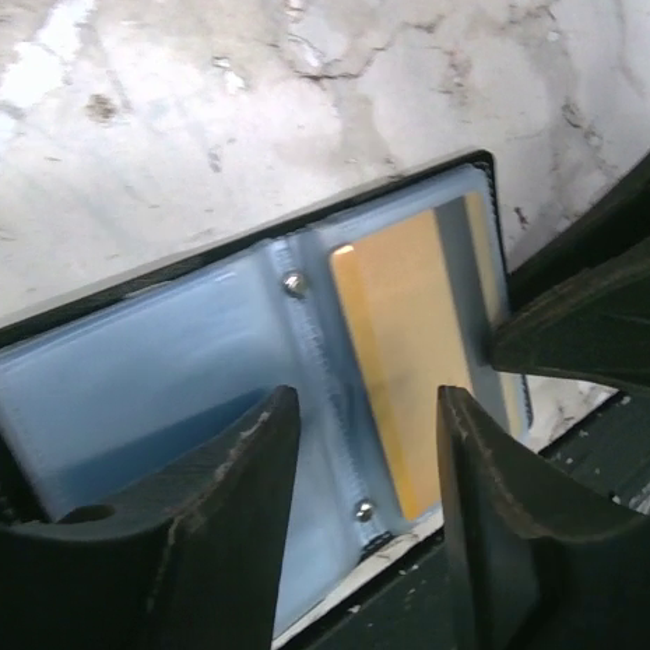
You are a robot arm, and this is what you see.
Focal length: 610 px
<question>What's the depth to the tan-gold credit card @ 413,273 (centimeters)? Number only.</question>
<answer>16.9</answer>
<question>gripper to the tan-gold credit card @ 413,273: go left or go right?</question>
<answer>right</answer>
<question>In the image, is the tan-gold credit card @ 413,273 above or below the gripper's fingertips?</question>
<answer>above</answer>
